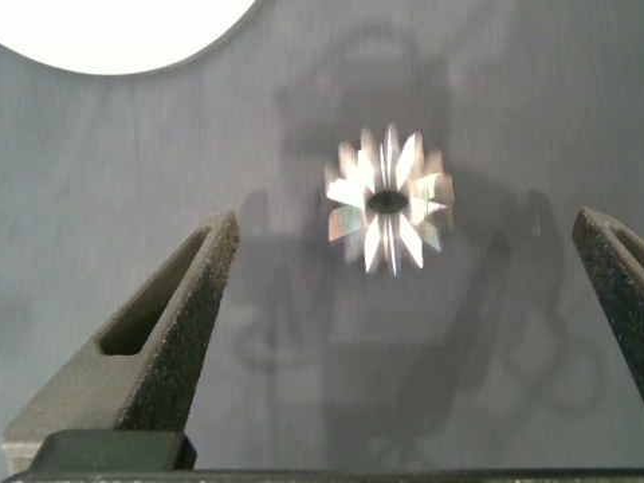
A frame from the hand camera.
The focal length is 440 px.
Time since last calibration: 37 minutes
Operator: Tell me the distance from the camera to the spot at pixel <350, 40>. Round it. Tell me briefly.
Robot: 6 inches from the camera.
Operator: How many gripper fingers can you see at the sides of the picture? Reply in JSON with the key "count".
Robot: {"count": 2}
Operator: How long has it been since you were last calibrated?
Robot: It has been 37 minutes since my last calibration.
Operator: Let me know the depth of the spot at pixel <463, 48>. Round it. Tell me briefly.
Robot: I'd estimate 6 inches.
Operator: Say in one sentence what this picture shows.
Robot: A shiny, spiky-edged round object with a dark centre sits on a grey surface, seen between the fingers of a gripper.
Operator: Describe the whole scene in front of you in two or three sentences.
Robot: My gripper is open above a smooth grey surface with soft shadows on it. Between the fingers is a shiny, star-like object with a dark centre, and part of a white rounded object shows at the top left.
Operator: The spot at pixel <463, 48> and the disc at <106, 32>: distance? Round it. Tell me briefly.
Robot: Around 5 inches, point to point.
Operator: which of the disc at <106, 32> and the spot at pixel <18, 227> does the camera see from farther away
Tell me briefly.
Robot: The spot at pixel <18, 227> sits farther back.
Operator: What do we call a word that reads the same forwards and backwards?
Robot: It is called a palindrome.
